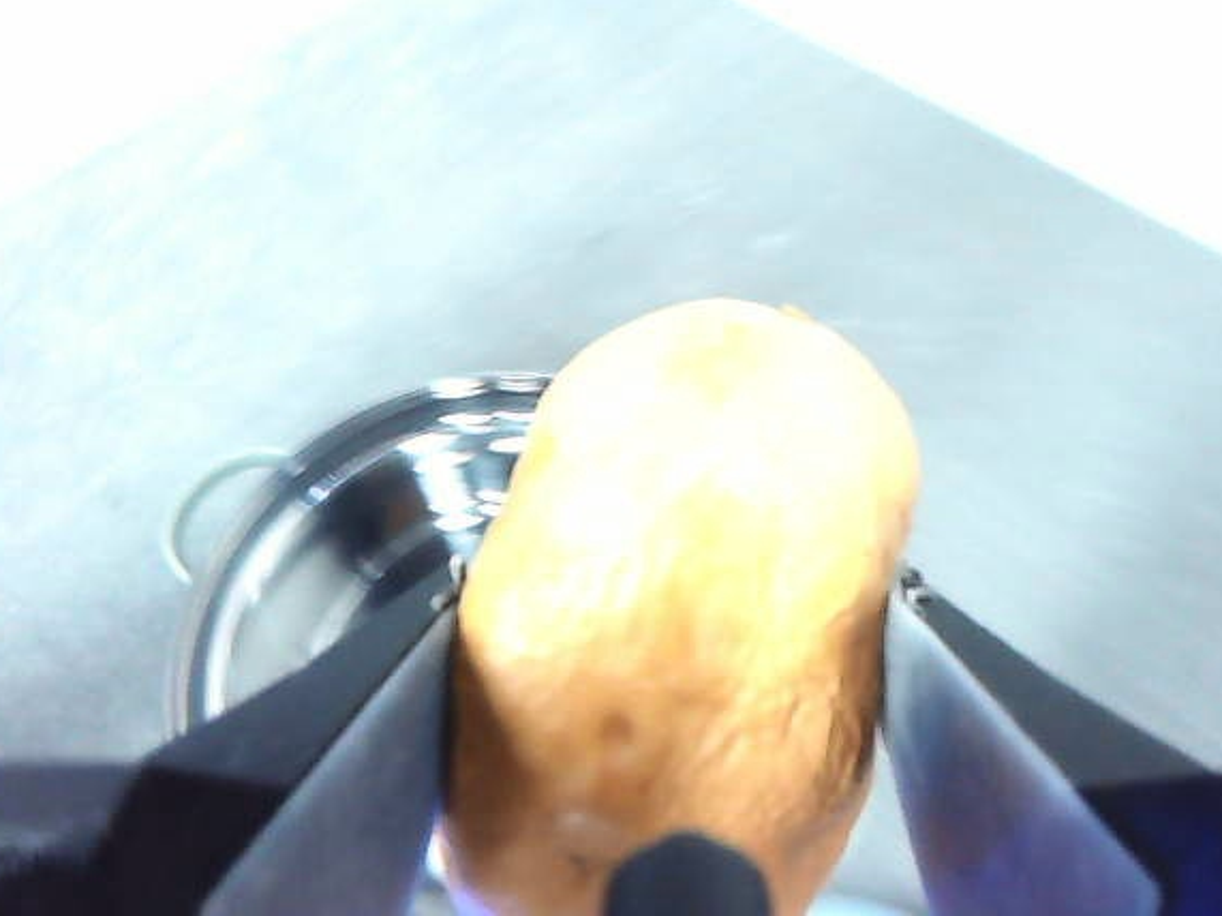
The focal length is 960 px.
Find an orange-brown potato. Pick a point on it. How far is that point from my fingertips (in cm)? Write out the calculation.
Where the fingertips would meet: at (671, 585), depth ≈ 13.4 cm
Orange-brown potato: at (670, 606), depth ≈ 11.9 cm
Forward = object depth − fingertip depth = 11.9 − 13.4 = -1.5 cm
Right of the fingertips ≈ 0.0 cm
Down from the fingertips ≈ 0.0 cm
Total distance = √(forward² + right² + down²) = √((-1.5)² + 0.0² + 0.0²) = 1.5 cm
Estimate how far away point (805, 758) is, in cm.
12.4
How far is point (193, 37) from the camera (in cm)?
74.5
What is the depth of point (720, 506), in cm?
12.4
